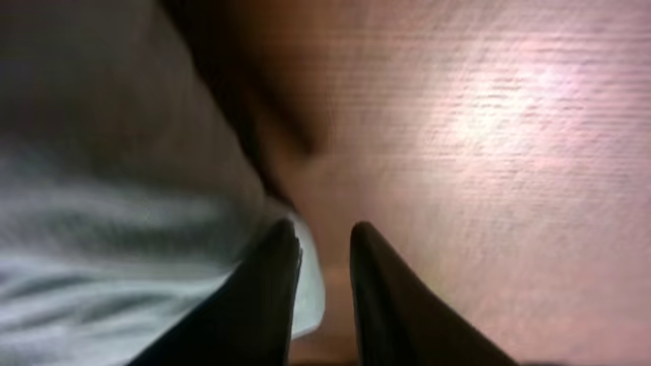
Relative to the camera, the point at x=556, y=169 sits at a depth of 106 mm.
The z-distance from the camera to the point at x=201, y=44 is 79 mm.
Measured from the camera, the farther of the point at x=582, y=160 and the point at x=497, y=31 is the point at x=582, y=160.
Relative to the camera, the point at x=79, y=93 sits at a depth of 75 mm.
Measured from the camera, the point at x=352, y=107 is 91 mm away.
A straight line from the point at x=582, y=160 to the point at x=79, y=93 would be 141 mm long.
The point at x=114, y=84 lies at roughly 76 mm from the camera.
